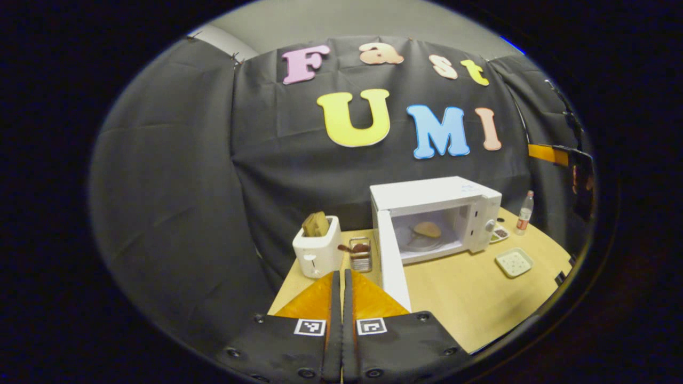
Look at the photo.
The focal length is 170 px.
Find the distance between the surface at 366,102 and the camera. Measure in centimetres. 72 centimetres, roughly.
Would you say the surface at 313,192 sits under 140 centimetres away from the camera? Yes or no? Yes
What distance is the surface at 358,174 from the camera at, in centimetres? Around 78 centimetres.
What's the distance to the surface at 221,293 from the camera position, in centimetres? Looks like 51 centimetres.
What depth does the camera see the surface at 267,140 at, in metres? The surface at 267,140 sits about 0.75 metres away.
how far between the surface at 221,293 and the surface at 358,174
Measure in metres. About 0.93 metres apart.
